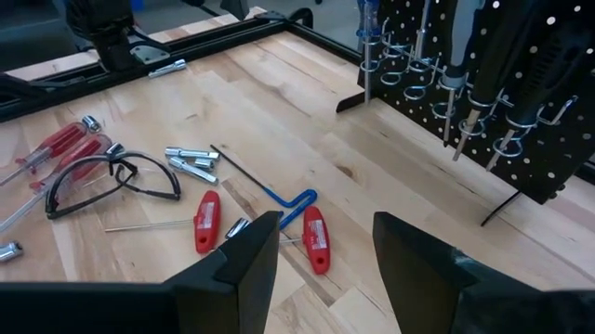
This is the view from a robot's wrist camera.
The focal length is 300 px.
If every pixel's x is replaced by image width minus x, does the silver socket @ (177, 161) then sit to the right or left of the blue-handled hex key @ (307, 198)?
right
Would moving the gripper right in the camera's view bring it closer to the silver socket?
no
